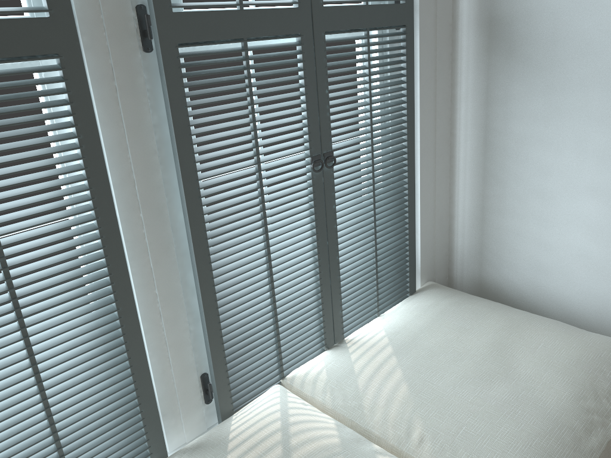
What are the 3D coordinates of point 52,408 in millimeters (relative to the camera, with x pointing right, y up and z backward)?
(-505, -357, -1055)

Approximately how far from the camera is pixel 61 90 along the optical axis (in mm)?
941

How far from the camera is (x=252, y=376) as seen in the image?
1410 mm

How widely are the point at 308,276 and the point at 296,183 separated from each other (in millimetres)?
278

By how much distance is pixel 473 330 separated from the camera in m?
1.57

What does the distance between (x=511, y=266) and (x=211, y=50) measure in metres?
1.29

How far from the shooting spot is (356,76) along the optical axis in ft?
4.81

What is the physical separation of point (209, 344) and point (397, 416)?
19.3 inches

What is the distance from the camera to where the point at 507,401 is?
1.28 meters

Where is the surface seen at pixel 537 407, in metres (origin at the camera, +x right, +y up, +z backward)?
(0.55, -0.42, -1.26)

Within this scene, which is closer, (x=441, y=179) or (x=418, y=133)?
(x=418, y=133)

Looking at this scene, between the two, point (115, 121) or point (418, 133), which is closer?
point (115, 121)

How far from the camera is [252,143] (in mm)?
1271

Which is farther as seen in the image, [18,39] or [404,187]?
[404,187]

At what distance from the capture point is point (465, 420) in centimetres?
124

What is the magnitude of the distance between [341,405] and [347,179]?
619mm

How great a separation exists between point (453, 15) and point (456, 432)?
51.0 inches

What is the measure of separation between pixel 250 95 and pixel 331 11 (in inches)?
13.3

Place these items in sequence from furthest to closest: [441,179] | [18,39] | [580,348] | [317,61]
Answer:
[441,179] → [580,348] → [317,61] → [18,39]

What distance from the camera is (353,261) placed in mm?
1619

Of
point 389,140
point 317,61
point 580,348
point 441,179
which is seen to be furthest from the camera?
point 441,179

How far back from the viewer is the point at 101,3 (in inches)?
39.7

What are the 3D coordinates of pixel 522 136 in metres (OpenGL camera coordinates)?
(0.70, 0.30, -1.70)
